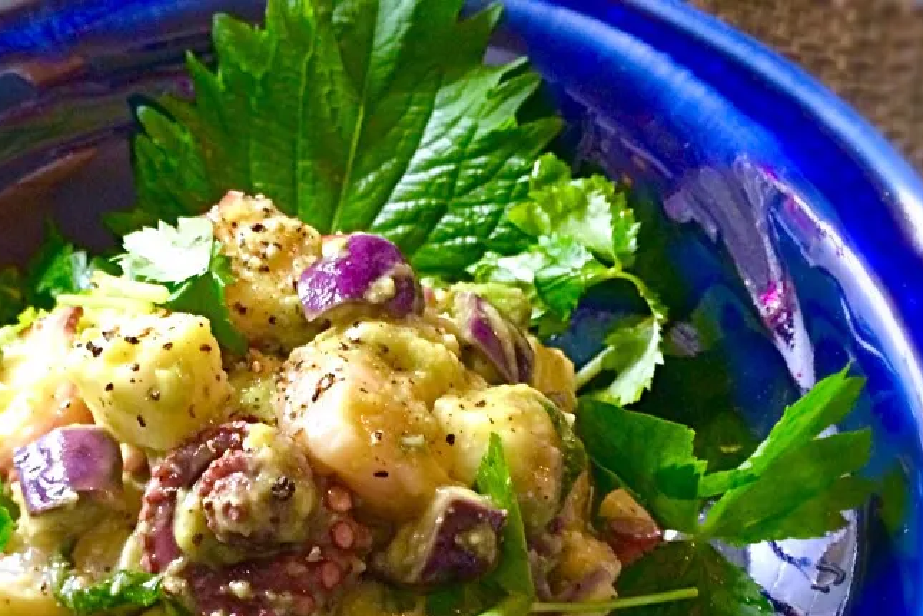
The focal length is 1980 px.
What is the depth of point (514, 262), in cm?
34.6
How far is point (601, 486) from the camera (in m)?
0.317
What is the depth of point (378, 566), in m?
0.293
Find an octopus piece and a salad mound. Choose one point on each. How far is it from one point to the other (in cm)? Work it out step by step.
Octopus piece: pixel (251, 530), depth: about 28.1 cm
Salad mound: pixel (292, 547), depth: about 28.7 cm
Offset in the image plane: about 0.7 cm
Depth offset = 28.7 - 28.1 = 0.6 cm
Straight-line distance = sqrt(offset in the image plane^2 + depth offset^2) = sqrt(0.7^2 + 0.6^2) = 0.9 cm
